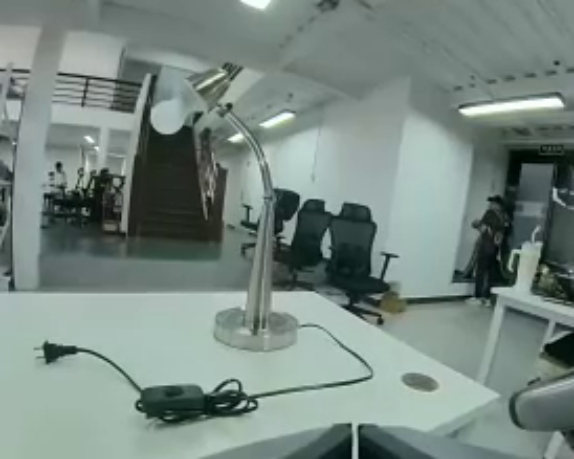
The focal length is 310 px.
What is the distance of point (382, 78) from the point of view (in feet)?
12.445

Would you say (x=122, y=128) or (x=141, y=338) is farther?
(x=122, y=128)

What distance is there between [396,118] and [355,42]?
97.6 centimetres

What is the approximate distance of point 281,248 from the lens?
12.783 ft

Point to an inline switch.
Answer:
(177,403)

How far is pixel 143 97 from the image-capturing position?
243.57 inches

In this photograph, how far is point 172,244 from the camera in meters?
5.179

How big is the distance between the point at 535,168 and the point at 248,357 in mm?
5522

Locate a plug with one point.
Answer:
(51,355)

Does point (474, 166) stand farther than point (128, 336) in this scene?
Yes

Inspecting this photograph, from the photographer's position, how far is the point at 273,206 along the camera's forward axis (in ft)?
1.810

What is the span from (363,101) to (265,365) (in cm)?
423.7

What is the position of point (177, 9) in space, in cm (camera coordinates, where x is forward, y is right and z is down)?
(302.3, -119.0, -226.4)

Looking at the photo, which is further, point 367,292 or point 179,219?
point 179,219

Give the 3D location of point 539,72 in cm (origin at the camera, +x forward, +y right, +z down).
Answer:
(258.6, 254.9, -179.3)

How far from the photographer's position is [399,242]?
364.4cm

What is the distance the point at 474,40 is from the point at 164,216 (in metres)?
5.231

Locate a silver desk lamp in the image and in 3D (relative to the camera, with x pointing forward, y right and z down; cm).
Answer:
(265, 246), at (55.0, -3.8, 2.8)

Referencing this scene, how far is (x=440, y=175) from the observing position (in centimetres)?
381.9

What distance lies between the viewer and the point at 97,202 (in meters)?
6.052
